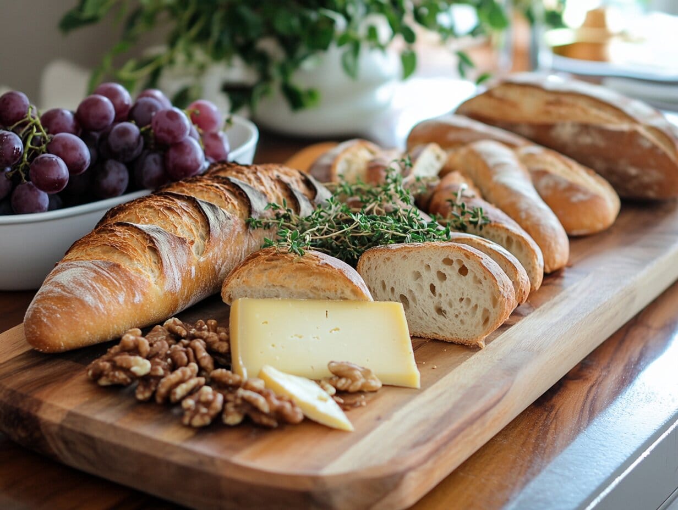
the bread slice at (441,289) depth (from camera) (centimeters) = 71.8
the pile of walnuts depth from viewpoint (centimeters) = 65.2
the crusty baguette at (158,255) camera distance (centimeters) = 71.8
